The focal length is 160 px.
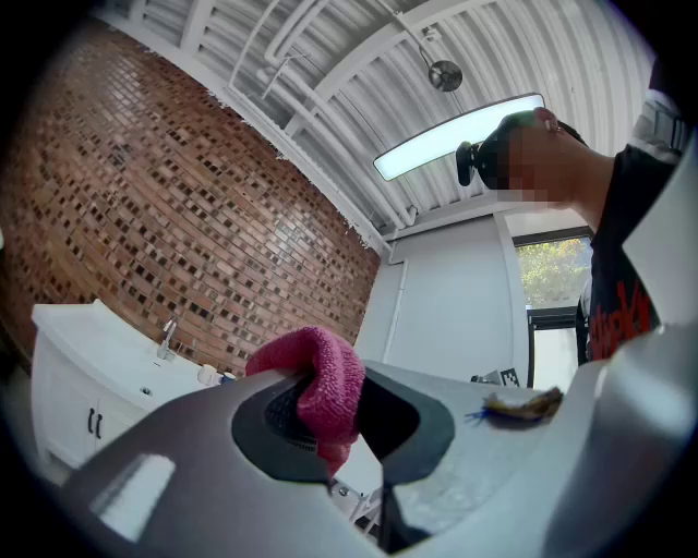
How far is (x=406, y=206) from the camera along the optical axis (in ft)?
5.988

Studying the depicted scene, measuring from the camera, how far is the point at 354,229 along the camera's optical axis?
5.808 ft

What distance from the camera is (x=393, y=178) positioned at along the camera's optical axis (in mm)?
1144

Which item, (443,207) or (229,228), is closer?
(229,228)

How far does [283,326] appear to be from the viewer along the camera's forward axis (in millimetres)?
1113

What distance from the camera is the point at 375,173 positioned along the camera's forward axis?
1.530 metres

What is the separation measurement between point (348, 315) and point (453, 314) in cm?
92.0

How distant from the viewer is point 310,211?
1.375 metres

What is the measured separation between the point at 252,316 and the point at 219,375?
427mm

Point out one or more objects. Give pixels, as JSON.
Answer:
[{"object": "cloth", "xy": [324, 381]}]

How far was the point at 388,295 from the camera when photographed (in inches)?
64.78

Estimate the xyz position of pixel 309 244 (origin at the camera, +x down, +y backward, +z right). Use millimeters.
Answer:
(-278, -1340, -354)

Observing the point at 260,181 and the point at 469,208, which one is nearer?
the point at 260,181

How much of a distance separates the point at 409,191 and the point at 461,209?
1.932ft

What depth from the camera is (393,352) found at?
4.125 ft

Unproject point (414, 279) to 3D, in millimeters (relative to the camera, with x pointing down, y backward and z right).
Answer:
(18, -1528, 614)

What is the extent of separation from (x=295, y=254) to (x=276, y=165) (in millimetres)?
799

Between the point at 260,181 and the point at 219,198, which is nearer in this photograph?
the point at 219,198
